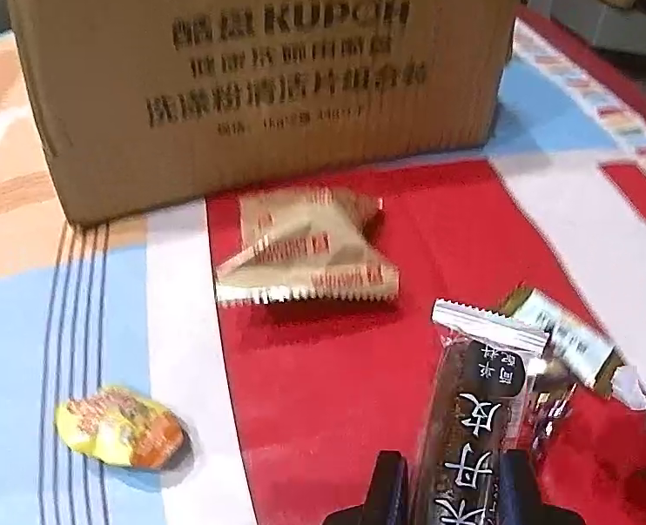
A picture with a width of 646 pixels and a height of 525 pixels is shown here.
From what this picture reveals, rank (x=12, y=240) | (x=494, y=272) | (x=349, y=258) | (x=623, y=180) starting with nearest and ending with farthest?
1. (x=349, y=258)
2. (x=494, y=272)
3. (x=12, y=240)
4. (x=623, y=180)

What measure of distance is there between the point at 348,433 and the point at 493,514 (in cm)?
8.1

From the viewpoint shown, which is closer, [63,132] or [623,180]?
[63,132]

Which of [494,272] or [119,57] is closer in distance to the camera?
[119,57]

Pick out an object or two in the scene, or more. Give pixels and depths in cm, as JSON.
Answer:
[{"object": "dark snack bar", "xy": [469, 488], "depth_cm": 10.5}]

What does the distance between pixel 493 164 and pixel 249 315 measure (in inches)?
6.51

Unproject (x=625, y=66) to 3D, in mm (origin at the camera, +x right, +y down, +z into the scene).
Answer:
(1360, -985, 2129)

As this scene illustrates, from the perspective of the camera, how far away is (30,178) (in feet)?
0.97

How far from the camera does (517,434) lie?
4.64 inches

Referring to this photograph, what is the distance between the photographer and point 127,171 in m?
0.24

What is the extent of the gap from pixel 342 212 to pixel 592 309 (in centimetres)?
11.8

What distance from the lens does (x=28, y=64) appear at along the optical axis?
7.42 inches

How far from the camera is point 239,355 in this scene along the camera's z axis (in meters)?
0.20

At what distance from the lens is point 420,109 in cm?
26.6

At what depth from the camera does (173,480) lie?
167mm

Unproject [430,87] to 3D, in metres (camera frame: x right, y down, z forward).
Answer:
(0.050, -0.089, 0.257)

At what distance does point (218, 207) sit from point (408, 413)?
142mm

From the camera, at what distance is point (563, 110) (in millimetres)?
347
